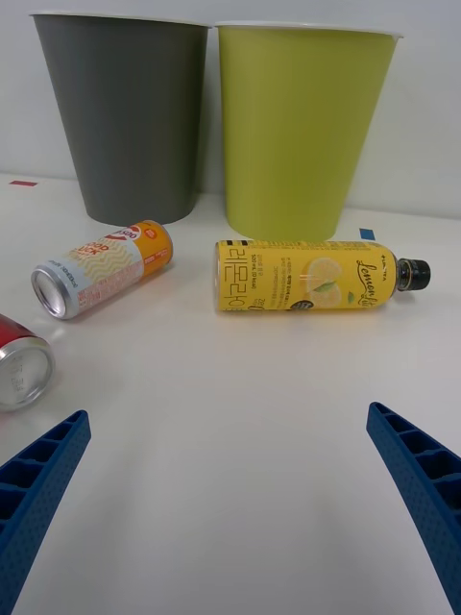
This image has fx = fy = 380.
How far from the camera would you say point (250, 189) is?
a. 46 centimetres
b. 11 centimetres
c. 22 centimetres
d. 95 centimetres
a. 46 centimetres
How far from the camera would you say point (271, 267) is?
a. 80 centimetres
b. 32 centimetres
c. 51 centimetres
b. 32 centimetres
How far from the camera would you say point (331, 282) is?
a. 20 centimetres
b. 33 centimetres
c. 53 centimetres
b. 33 centimetres
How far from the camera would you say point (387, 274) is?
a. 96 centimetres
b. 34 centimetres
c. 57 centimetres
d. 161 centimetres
b. 34 centimetres
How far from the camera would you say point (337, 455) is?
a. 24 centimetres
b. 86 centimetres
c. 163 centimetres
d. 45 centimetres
a. 24 centimetres
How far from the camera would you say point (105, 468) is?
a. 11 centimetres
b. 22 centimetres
b. 22 centimetres
